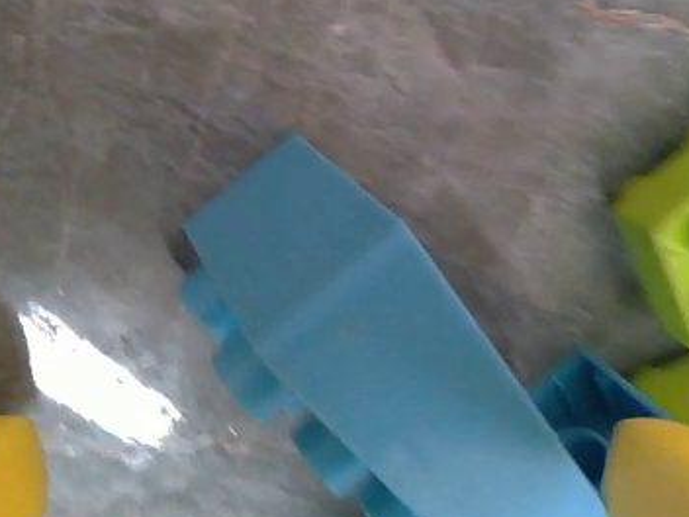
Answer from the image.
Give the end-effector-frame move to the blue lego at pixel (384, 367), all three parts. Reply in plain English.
0.2 in right, 0.8 in up and 0.3 in back.

